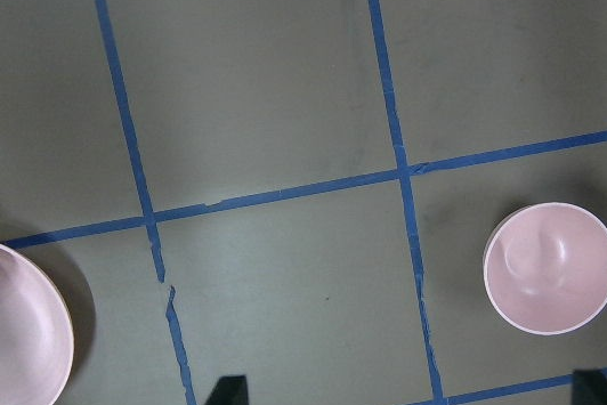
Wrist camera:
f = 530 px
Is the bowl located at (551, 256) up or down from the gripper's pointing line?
down
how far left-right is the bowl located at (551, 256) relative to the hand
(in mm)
right 165 millimetres
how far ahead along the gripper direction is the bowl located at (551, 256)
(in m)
0.357 metres
